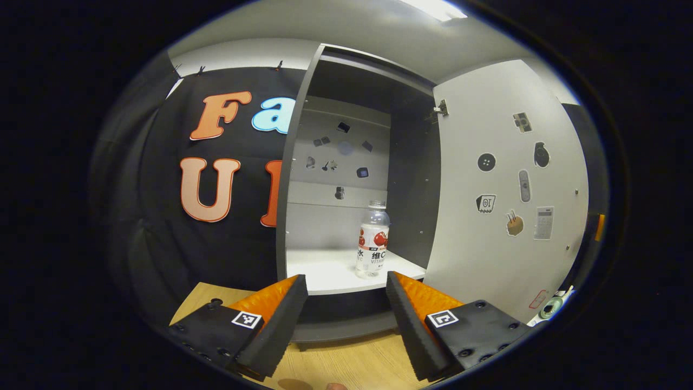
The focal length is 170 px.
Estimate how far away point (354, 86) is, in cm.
44.0
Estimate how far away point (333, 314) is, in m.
0.407
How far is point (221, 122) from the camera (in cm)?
56.2
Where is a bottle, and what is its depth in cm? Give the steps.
Pixel: (374, 232)
Edges: (359, 237), (387, 241)
Size in pixels = √((387 − 359)² + (241 − 237)²) = 28 px
Physical size ≈ 5.9 cm
Depth = focal length × physical size ÷ size in pixels = 170 × 5.9 ÷ 28 = 35.8 cm
